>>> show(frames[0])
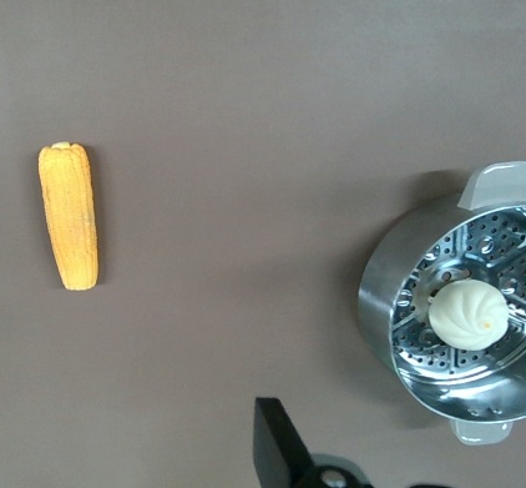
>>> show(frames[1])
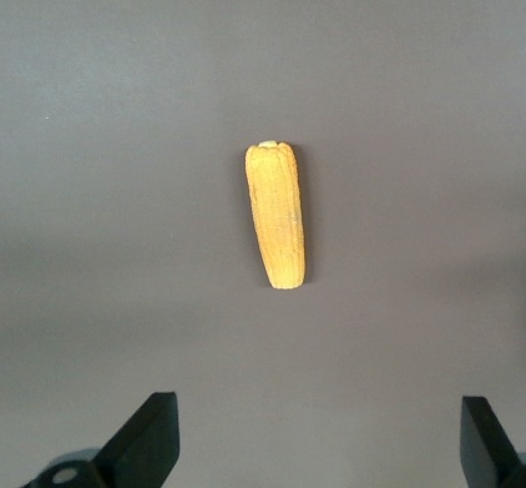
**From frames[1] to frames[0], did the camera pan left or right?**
Right

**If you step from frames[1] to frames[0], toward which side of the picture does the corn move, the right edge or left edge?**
Left edge

